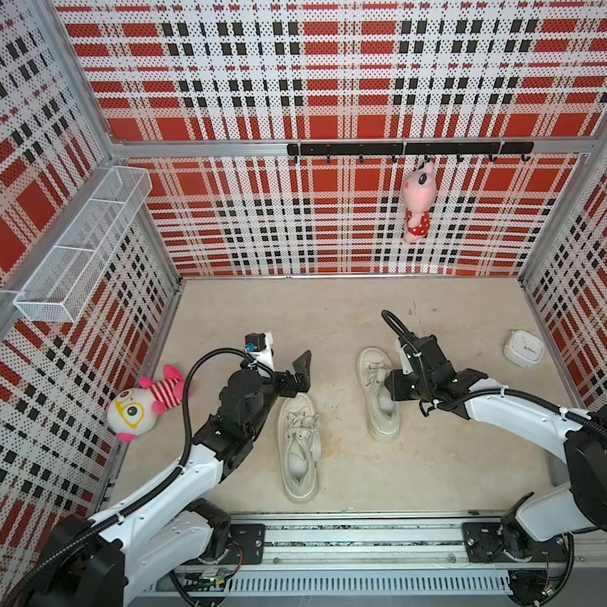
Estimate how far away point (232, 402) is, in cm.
58.5
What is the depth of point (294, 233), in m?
1.17
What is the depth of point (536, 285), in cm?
122.2
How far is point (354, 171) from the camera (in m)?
0.99
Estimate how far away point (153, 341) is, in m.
1.14
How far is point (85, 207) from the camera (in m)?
0.79
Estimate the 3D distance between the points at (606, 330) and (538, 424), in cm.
57.8
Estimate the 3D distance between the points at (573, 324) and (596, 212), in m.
0.30
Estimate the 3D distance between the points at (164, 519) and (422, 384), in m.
0.48
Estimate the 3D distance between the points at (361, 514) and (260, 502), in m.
0.22
